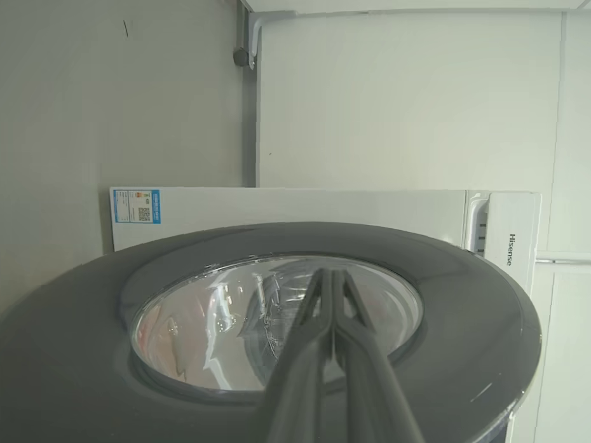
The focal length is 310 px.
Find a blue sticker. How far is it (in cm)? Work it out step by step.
Location: (136, 204)
Edge pixels: (135, 223), (136, 189)
Apparent size = sqrt((136 - 135)**2 + (223 - 189)**2) = 34 px
Real size ~ 6.7 cm
Depth = focal length * real size / apparent size = 310 * 6.7 / 34 = 61.1 cm
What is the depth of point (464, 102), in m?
0.97
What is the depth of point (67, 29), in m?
0.50
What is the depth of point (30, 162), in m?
0.45
